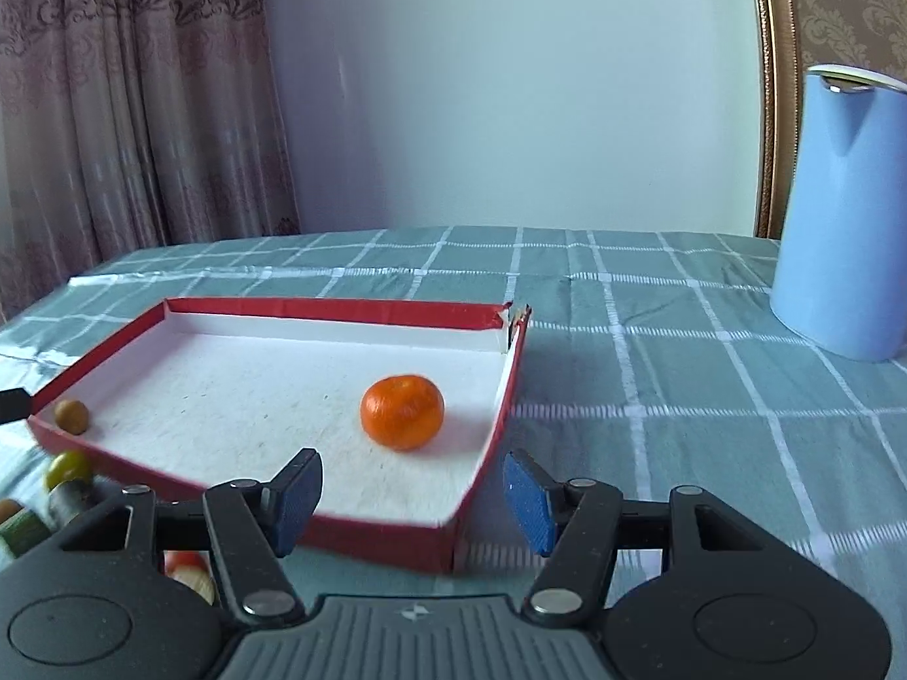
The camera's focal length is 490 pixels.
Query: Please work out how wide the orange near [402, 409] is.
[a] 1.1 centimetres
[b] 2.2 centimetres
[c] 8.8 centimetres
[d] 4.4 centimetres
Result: d
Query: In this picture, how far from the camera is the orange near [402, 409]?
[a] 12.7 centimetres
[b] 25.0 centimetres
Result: b
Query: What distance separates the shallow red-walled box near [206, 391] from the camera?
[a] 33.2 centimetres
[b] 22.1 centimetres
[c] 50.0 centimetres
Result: a
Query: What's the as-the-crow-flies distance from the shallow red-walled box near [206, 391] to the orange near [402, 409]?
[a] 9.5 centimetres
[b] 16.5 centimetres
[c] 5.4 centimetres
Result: b
